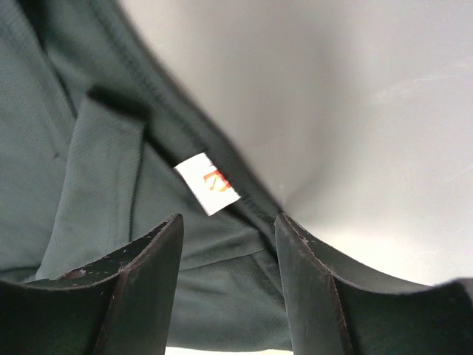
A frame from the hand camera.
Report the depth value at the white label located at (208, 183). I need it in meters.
0.146 meters or so.
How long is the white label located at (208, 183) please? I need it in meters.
Best guess, 0.031 meters.
